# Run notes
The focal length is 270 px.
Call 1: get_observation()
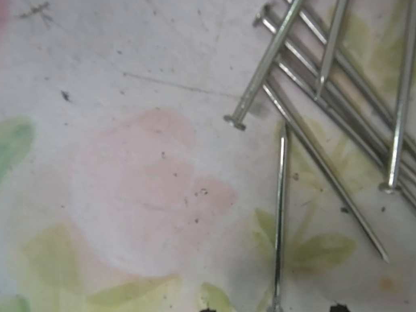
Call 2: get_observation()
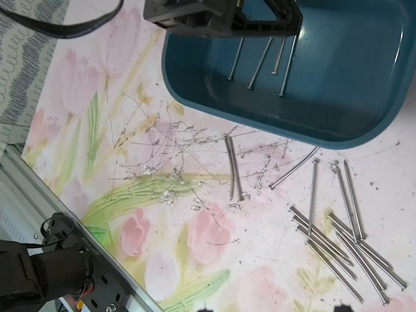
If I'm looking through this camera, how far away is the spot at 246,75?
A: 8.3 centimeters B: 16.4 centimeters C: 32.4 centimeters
C
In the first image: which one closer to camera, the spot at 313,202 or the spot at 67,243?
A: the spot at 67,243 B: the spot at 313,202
B
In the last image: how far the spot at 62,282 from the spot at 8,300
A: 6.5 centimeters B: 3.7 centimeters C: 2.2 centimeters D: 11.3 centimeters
A
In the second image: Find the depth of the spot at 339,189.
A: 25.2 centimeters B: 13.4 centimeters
A
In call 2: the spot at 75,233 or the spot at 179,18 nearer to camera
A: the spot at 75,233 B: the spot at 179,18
B
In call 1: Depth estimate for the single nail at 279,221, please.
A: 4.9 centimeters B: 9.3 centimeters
B
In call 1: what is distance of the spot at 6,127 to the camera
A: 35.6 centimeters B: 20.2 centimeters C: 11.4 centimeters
C
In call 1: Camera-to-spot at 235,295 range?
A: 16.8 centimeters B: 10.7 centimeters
B
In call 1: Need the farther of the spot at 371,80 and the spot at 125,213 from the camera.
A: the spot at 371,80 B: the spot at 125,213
B
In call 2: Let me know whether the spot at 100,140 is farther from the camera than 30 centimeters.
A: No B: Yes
B
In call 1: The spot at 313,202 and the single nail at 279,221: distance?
1.4 centimeters.
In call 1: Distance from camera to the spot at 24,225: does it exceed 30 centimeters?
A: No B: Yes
A
